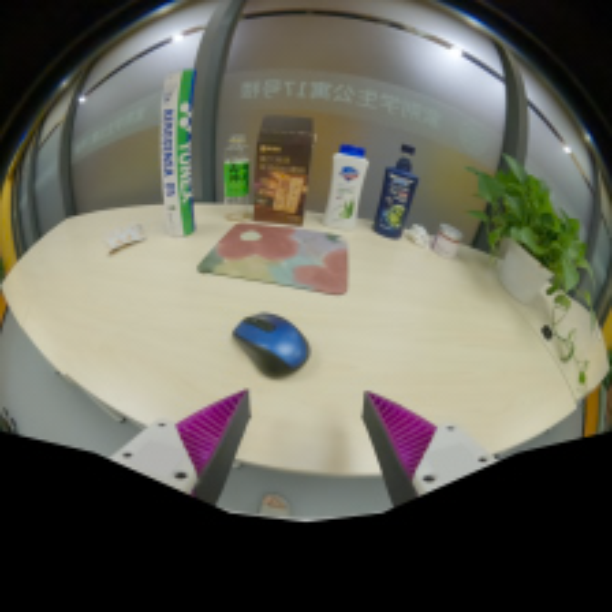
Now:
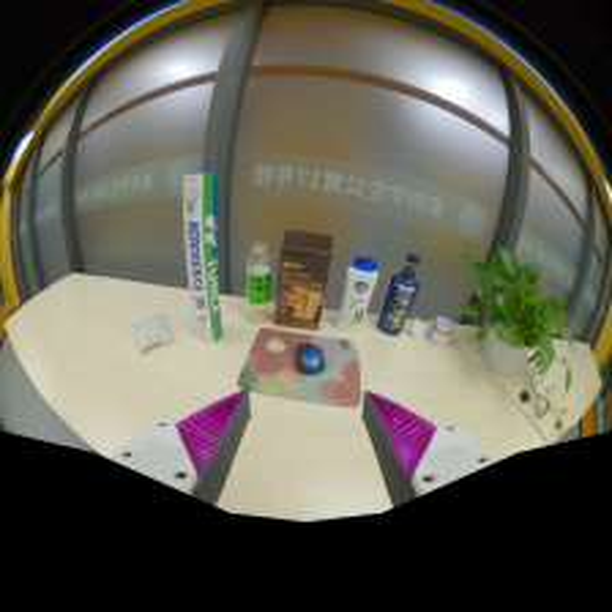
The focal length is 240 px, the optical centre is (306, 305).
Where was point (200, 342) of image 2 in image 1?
[171, 238]
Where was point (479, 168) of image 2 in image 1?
[475, 92]
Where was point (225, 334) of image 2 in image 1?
[197, 229]
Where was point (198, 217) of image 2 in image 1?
[173, 103]
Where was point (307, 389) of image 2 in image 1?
[278, 272]
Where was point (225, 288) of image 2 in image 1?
[210, 200]
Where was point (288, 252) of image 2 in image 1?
[266, 135]
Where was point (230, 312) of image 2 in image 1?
[208, 215]
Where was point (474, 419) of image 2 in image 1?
[494, 337]
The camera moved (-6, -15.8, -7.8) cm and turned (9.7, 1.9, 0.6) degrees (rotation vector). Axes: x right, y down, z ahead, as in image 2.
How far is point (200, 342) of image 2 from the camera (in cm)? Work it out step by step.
Same point in image 1: (171, 238)
Lens distortion: too large to triangulate
Depth by eye ≈ 54.2 cm
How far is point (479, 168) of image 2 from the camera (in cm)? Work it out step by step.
Same point in image 1: (475, 92)
Lens distortion: too large to triangulate
Depth by eye ≈ 52.4 cm
